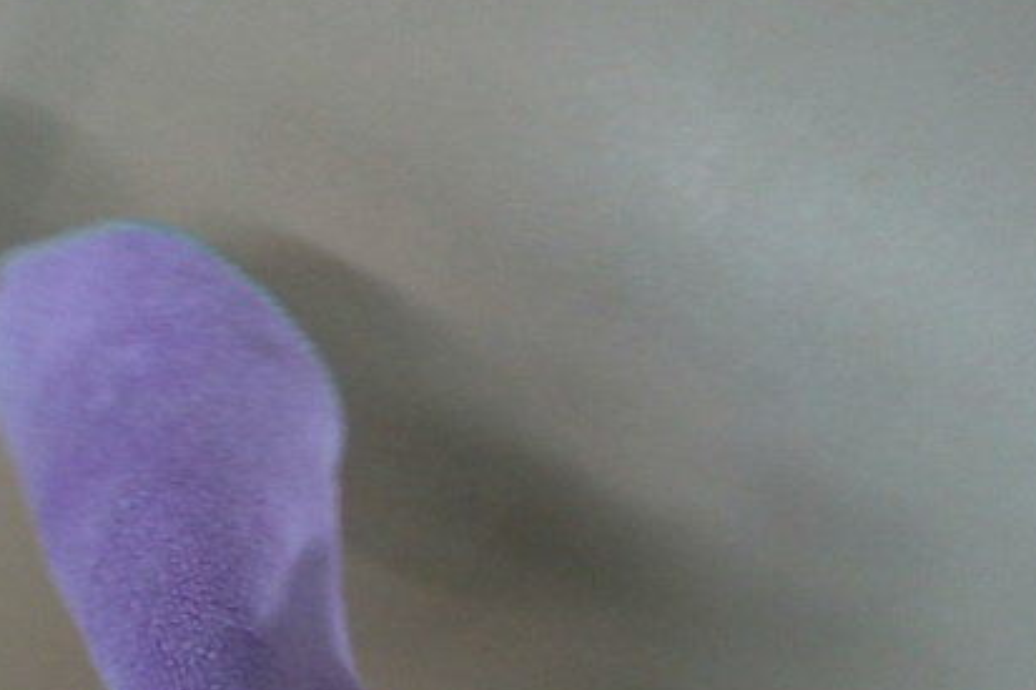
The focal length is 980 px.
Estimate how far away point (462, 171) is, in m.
0.398
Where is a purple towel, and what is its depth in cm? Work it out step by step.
Location: (166, 412)
Edges: (48, 564), (342, 440)
Size in the image = sqrt((342 - 48)^2 + (564 - 440)^2) = 319 px
Physical size: about 6.2 cm
Depth = focal length * physical size / size in the image = 980 * 6.2 / 319 = 19.0 cm
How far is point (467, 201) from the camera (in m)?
0.404
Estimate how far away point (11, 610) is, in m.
0.459
